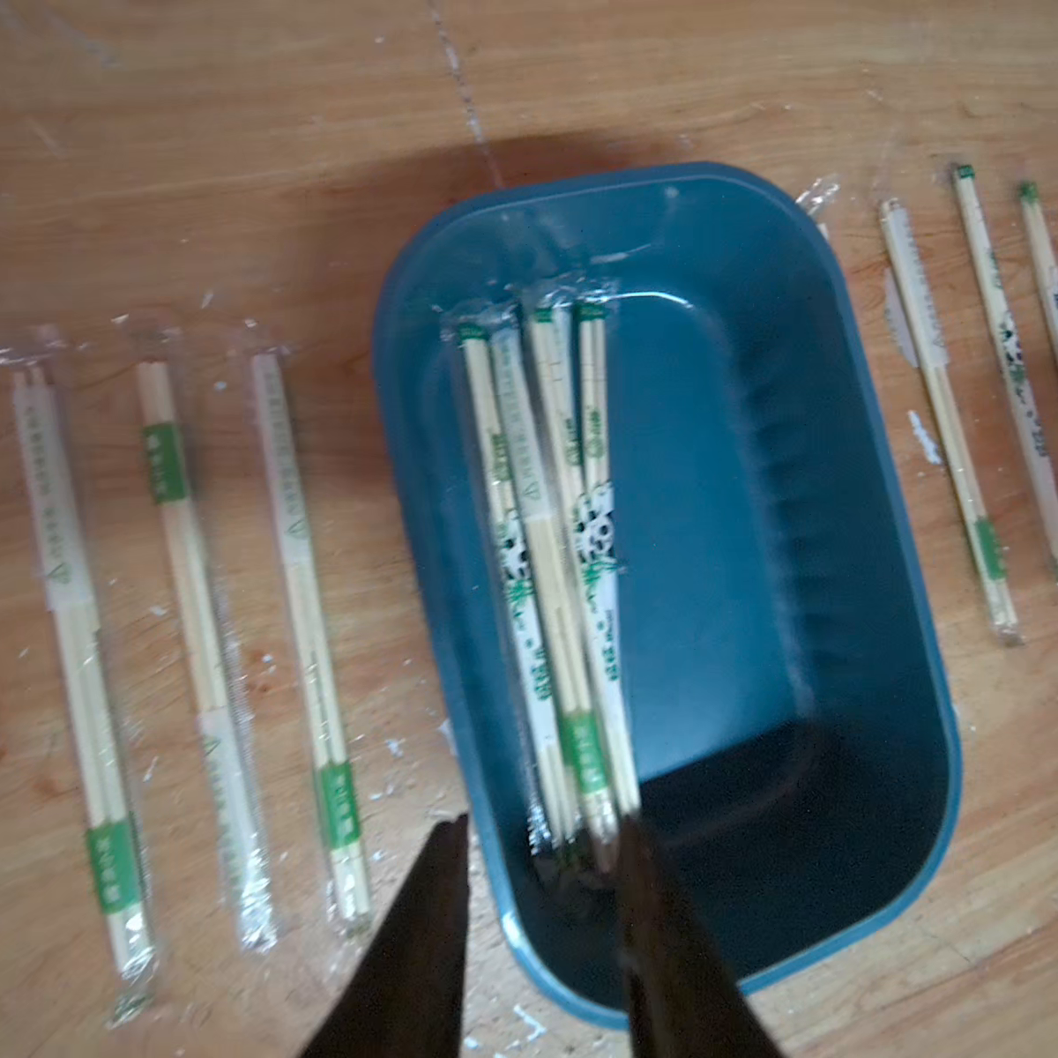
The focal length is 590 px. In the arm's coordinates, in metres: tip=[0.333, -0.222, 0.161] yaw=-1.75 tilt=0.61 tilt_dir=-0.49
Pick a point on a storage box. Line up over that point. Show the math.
Storage box: at (868, 640)
Spot straight below the gripper: (475, 730)
Error right in the image ≈ 0.155 m
Error up in the image ≈ 0.018 m
Image right, in the arm's axes = (cos(yaw), sin(yaw)) = (cos(-1.75), sin(-1.75)) = (-0.178, -0.984)
Image up, in the arm's axes = (-sin(yaw), cos(yaw)) = (0.984, -0.178)
Move = error right × image right + error up × image up = 0.155 × (-0.178, -0.984) + 0.018 × (0.984, -0.178) = (-0.010, -0.156) m
Target = tip + move = (0.333, -0.222) + (-0.010, -0.156) = (0.323, -0.378) m
Length of the move = √((-0.010)² + (-0.156)²) = 0.156 m
Lined up before moving (within 0.02 m)? 0.156 ≥ 0.02, so no
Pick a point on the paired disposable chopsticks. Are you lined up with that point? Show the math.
Paired disposable chopsticks: at (556, 566)
Spot straight below the gripper: (475, 730)
Error right in the image ≈ 0.038 m
Error up in the image ≈ 0.045 m
Image right, in the arm's axes = (cos(yaw), sin(yaw)) = (cos(-1.75), sin(-1.75)) = (-0.178, -0.984)
Image up, in the arm's axes = (-sin(yaw), cos(yaw)) = (0.984, -0.178)
Move = error right × image right + error up × image up = 0.038 × (-0.178, -0.984) + 0.045 × (0.984, -0.178) = (0.038, -0.045) m
Target = tip + move = (0.333, -0.222) + (0.038, -0.045) = (0.371, -0.267) m
Length of the move = √(0.038² + (-0.045)²) = 0.059 m
Lined up (within 0.02 m)? 0.059 ≥ 0.02, so no
